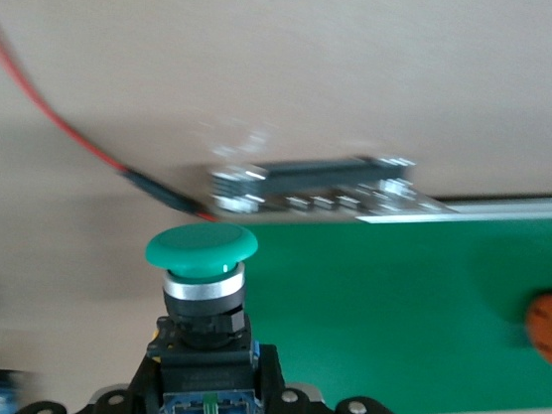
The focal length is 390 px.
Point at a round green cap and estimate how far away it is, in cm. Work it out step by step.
Position in the image: (205, 251)
Edges: (146, 251), (255, 251)
Apparent span = 255 - 146 = 109 px
Actual span ≈ 3.8 cm
Distance from the camera = focal length · actual span / apparent span = 390 · 3.8 / 109 = 13.6 cm
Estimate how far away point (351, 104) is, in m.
0.260
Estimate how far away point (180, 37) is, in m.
0.239
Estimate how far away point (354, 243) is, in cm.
21.7
